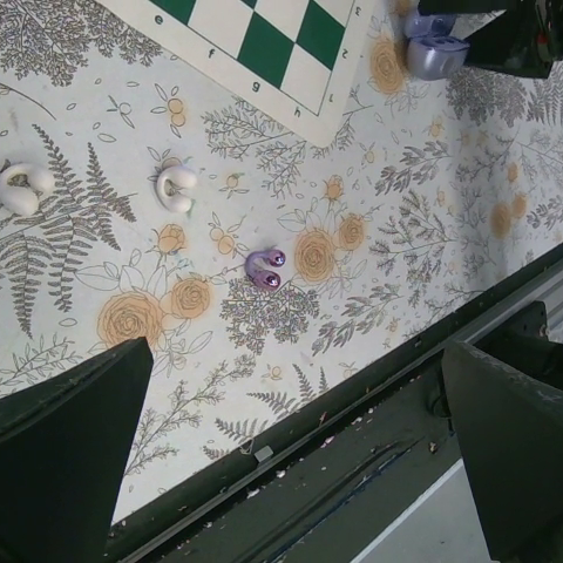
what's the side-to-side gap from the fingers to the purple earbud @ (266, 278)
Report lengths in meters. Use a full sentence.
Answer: Lining my fingers up with the purple earbud @ (266, 278) takes a sideways move of 0.022 m left.
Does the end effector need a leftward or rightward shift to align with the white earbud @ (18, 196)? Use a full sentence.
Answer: For alignment with the white earbud @ (18, 196), the direction of travel is left.
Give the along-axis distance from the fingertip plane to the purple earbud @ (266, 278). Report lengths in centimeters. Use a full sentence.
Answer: The axial distance from the jaws to the purple earbud @ (266, 278) is 14.4 cm.
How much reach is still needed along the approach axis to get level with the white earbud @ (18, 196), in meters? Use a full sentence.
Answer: In the pointing direction, the distance still to close between the jaws and the white earbud @ (18, 196) is 0.113 m.
